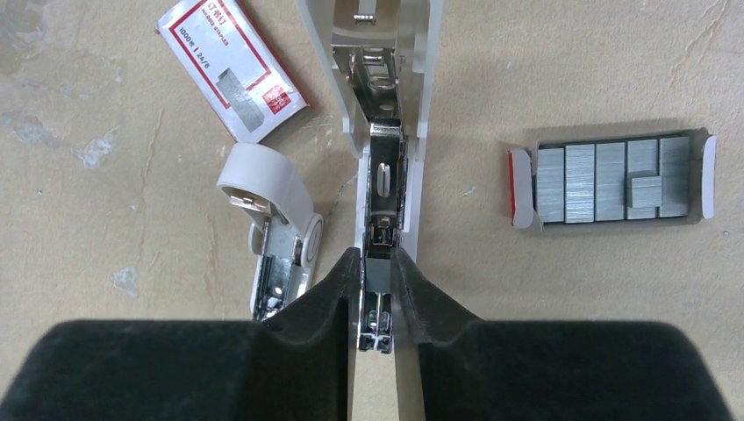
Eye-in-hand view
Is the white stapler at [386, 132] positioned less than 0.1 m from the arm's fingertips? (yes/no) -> yes
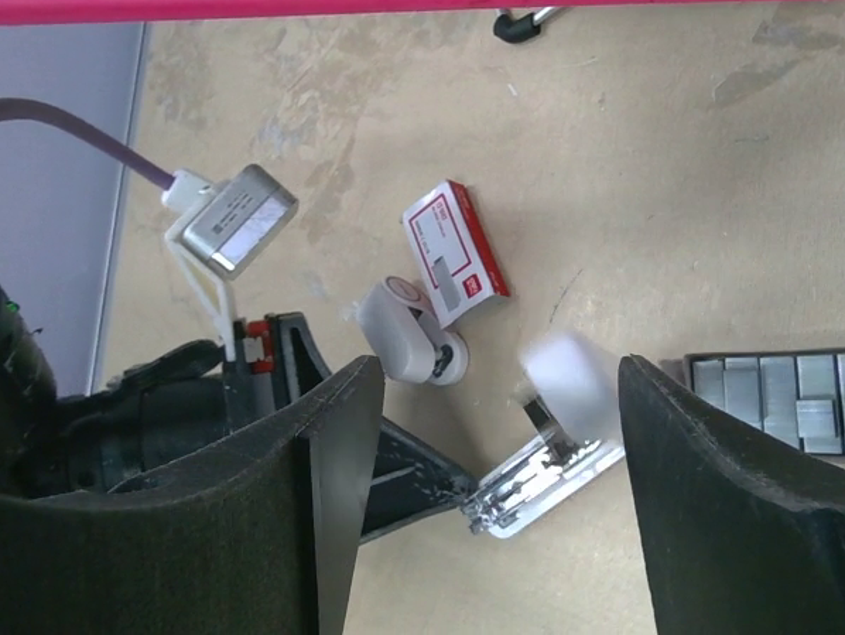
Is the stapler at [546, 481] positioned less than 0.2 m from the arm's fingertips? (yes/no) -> yes
